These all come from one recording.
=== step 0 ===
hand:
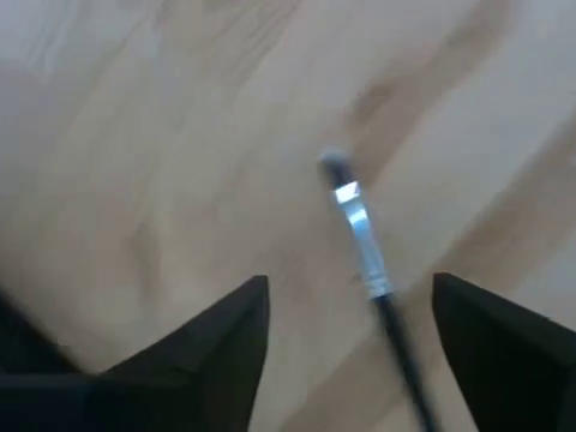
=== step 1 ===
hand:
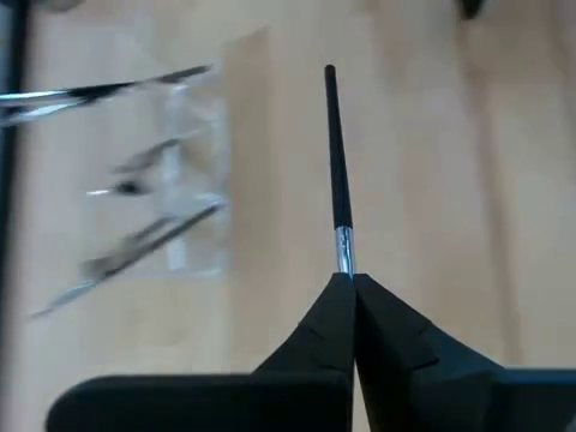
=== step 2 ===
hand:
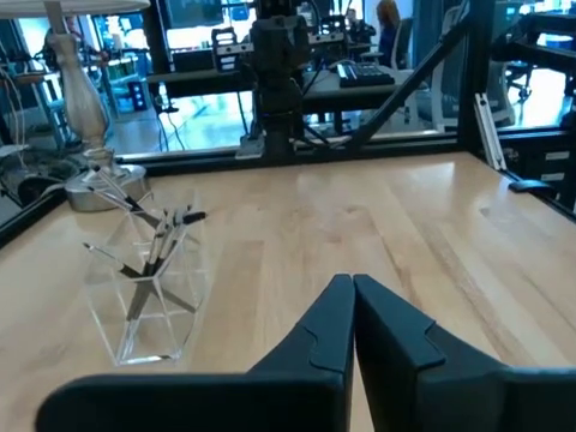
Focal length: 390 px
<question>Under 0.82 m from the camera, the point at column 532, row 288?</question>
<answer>yes</answer>
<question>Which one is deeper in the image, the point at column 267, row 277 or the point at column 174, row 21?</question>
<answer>the point at column 174, row 21</answer>
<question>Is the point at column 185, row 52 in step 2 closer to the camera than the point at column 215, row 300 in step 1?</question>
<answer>no</answer>
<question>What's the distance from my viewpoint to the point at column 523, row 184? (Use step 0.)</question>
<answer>about 0.124 m</answer>
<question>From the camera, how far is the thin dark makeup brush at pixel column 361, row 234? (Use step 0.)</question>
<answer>about 0.138 m</answer>
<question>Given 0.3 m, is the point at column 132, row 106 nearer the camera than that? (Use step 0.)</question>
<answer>yes</answer>
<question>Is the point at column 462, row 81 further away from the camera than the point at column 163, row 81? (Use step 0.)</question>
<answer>no</answer>
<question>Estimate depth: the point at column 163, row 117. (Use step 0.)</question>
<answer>about 0.154 m</answer>
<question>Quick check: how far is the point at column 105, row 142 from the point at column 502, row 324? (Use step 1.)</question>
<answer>about 0.375 m</answer>
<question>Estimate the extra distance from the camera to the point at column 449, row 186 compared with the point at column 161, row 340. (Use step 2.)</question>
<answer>about 0.236 m</answer>
